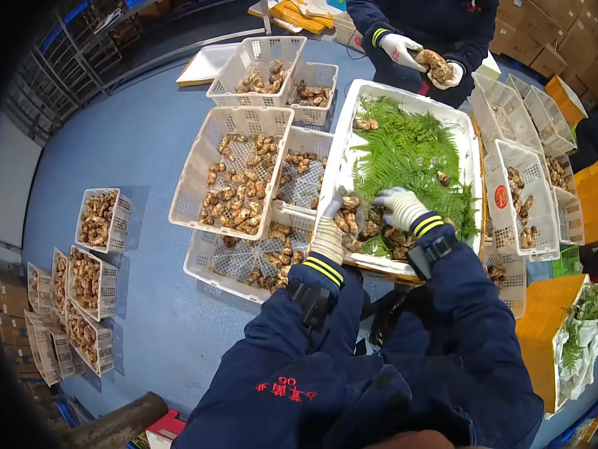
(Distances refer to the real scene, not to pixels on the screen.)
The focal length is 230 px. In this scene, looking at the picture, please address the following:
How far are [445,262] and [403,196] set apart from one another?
0.187m

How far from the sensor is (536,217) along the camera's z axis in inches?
24.99

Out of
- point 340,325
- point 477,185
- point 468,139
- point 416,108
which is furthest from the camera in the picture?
point 416,108

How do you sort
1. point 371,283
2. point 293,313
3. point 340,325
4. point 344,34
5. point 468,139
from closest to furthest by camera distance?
point 293,313 → point 340,325 → point 468,139 → point 371,283 → point 344,34

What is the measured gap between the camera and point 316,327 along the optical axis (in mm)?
366

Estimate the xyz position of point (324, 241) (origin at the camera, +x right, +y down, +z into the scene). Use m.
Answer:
(0.049, 0.034, 0.442)

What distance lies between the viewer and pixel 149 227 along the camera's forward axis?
108.0cm

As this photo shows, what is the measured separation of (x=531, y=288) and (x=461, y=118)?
104.0 centimetres

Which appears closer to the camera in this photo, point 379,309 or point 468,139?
point 468,139

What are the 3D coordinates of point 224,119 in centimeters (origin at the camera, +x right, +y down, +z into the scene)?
(-34.1, -45.5, 89.4)

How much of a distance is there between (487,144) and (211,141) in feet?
4.180

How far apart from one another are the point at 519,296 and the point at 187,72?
2480 millimetres

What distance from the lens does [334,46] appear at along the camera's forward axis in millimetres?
1346

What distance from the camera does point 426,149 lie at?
60.3cm

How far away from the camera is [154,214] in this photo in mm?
1107

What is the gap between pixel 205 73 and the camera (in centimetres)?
123.8

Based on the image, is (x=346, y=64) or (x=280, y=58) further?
(x=346, y=64)

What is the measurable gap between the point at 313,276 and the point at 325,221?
0.112 m

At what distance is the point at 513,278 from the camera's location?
69.6cm

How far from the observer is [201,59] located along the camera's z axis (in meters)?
1.307

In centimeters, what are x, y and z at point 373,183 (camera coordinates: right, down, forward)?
(20.4, -11.4, 60.0)

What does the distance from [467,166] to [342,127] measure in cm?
42.8

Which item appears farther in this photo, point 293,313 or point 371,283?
point 371,283
